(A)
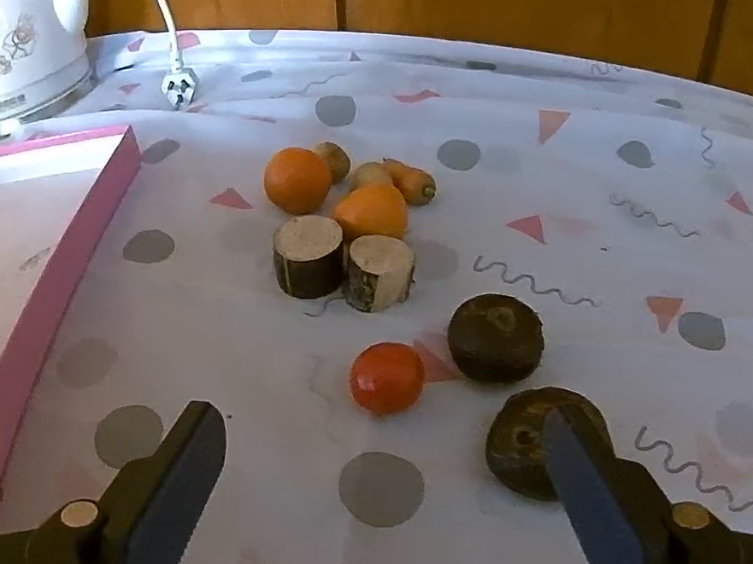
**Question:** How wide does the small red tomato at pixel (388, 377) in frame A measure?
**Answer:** Approximately 3.0 centimeters

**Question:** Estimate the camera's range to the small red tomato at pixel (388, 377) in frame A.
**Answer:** Approximately 19.8 centimeters

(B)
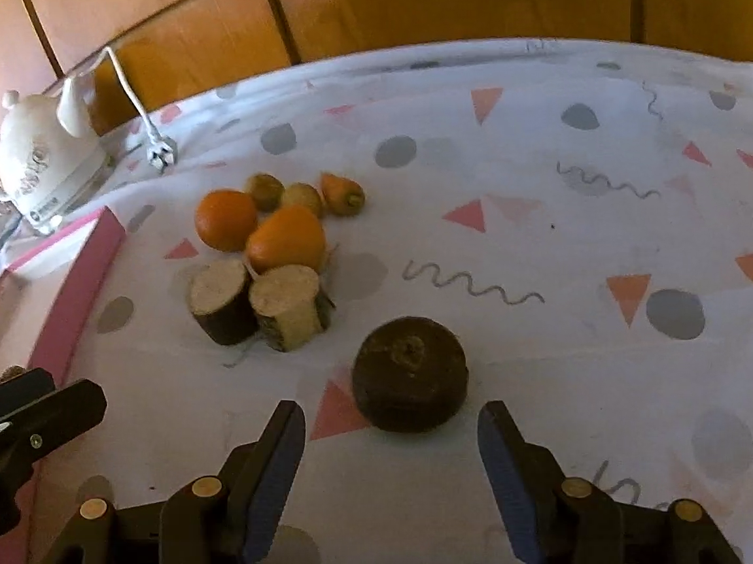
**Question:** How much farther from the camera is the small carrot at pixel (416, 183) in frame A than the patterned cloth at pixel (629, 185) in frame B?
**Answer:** 10.9 centimeters

